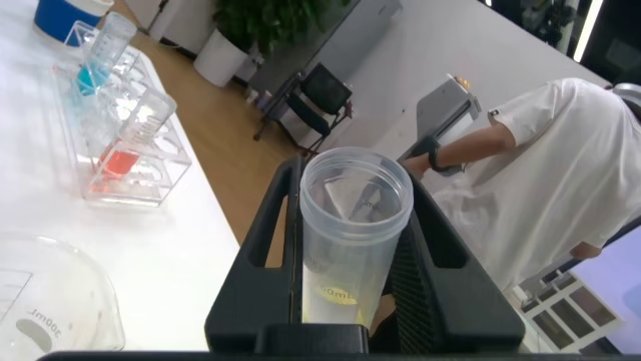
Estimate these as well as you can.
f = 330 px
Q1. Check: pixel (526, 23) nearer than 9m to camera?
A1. Yep.

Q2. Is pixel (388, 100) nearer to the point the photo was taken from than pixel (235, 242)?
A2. Nope.

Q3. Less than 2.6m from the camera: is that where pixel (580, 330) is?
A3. Yep.

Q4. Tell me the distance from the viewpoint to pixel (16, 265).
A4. The camera sees pixel (16, 265) at a depth of 0.17m.

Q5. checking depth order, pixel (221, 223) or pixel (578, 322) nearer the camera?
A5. Depth-wise, of pixel (221, 223) and pixel (578, 322), the nearer is pixel (221, 223).

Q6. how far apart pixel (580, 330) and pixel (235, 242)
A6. The distance from pixel (580, 330) to pixel (235, 242) is 1.64m.

